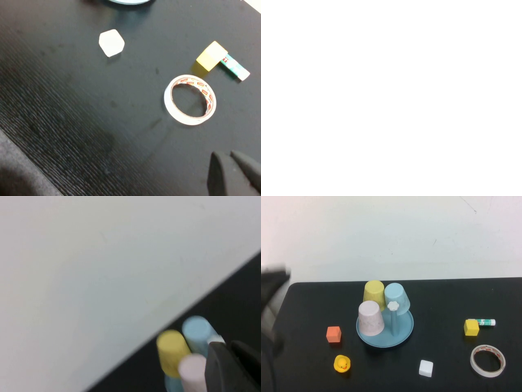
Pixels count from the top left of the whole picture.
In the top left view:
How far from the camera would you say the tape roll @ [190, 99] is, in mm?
483 millimeters
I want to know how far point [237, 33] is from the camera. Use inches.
23.3 inches
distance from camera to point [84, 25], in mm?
496 millimeters
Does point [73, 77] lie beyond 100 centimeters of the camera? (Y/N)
N
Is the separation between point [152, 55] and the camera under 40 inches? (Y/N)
Y
